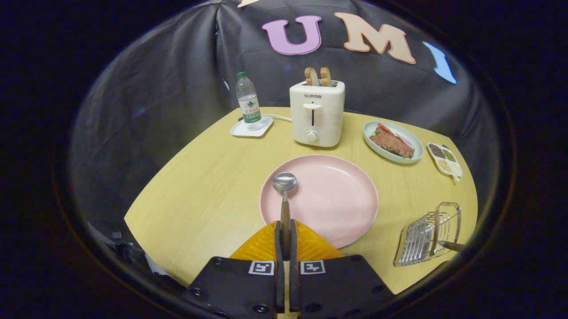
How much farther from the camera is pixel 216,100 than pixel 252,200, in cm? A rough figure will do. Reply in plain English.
Along the optical axis, pixel 216,100 is offset behind pixel 252,200 by 42 cm.
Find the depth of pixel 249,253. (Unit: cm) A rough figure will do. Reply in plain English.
From where the picture was taken, pixel 249,253 is about 8 cm away.
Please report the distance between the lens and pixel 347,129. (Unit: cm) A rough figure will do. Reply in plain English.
The distance from the camera to pixel 347,129 is 45 cm.
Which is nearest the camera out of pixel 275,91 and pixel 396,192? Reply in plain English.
From the camera's viewpoint, the closer of pixel 275,91 and pixel 396,192 is pixel 396,192.
